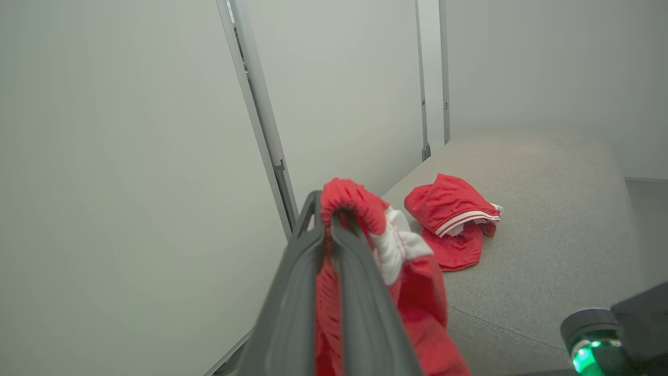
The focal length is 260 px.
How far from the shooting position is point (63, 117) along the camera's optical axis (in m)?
0.398

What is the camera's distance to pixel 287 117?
747 millimetres

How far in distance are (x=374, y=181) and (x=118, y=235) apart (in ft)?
3.037

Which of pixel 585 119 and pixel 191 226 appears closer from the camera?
pixel 191 226

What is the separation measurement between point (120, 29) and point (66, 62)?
0.106 meters

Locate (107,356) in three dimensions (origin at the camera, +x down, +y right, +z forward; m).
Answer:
(0.354, -0.449, 0.477)

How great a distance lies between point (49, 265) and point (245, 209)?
37.8cm

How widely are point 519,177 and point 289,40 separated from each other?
72.0cm

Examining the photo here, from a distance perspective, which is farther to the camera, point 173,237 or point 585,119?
point 585,119

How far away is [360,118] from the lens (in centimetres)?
101.6

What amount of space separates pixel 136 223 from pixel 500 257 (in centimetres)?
68.2

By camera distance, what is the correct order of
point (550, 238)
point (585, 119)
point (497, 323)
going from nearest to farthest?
1. point (497, 323)
2. point (550, 238)
3. point (585, 119)

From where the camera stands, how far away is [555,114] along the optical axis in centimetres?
100.2

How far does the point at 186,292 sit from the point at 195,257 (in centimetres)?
8.5

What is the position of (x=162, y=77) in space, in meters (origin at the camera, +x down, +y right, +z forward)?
(-0.205, -0.342, 0.501)

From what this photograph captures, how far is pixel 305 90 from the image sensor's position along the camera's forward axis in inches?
30.80

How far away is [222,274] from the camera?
65.7cm

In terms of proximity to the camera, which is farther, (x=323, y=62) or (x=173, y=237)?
(x=323, y=62)

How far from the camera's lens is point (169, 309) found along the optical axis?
0.564 metres

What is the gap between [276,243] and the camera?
787 mm

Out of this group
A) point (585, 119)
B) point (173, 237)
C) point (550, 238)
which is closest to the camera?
point (550, 238)

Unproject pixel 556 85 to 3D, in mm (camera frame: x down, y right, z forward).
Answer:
(-365, 874, 961)

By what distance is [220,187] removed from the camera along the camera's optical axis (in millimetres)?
626
